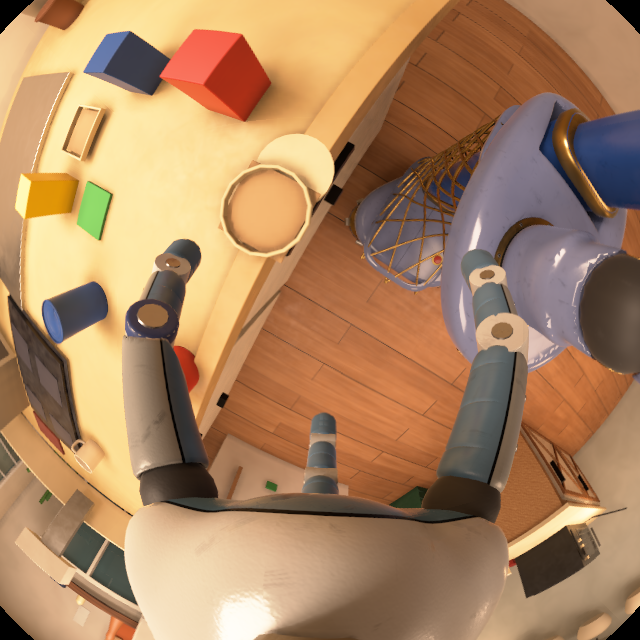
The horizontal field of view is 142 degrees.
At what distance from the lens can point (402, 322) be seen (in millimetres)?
1310

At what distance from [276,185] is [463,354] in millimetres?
356

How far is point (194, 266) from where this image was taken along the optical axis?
0.107 meters

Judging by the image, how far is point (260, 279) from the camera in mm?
363

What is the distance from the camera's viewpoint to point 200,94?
0.187 metres

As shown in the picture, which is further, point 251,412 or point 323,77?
point 251,412

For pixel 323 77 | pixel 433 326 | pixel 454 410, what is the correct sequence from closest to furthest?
pixel 323 77 → pixel 433 326 → pixel 454 410

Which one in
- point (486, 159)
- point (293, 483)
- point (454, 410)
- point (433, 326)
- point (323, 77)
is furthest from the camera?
point (293, 483)

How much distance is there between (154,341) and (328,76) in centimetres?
37.3

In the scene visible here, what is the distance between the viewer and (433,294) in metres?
1.241

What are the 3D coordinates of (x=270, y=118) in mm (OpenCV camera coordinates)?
(-65, -263, 262)

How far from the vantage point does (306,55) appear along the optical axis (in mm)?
220

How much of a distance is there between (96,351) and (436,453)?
208.1 centimetres

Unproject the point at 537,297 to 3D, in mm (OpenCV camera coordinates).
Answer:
(235, -24, 209)

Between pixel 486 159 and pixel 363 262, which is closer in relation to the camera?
pixel 486 159

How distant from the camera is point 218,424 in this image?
170.8 cm

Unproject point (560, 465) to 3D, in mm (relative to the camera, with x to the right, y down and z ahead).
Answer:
(1747, 1057, 1073)

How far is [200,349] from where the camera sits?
380mm

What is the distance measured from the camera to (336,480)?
118 mm

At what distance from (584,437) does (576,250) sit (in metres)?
3.358

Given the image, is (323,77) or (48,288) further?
(48,288)

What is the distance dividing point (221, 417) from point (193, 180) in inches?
68.03

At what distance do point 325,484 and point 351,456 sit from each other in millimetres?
1855
